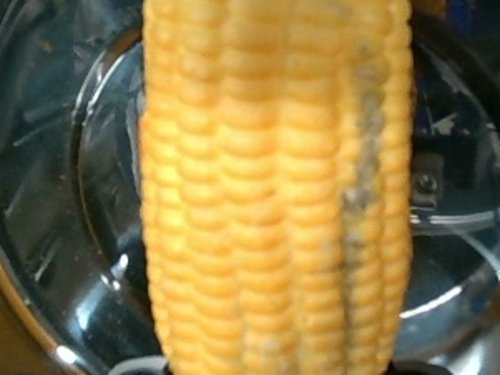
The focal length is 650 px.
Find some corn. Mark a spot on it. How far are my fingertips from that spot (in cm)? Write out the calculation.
Where the fingertips would meet: pixel (295, 335), depth: about 16.4 cm
Corn: pixel (276, 37), depth: about 9.8 cm
Forward = object depth - fingertip depth = 9.8 - 16.4 = -6.6 cm
Right of the fingertips: about 0.1 cm
Down from the fingertips: about -7.0 cm
Distance = sqrt(forward^2 + right^2 + down^2) = sqrt((-6.6)^2 + 0.1^2 + (-7.0)^2) = 9.6 cm
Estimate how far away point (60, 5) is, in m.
0.193
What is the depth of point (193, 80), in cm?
10.1
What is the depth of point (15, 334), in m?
0.224
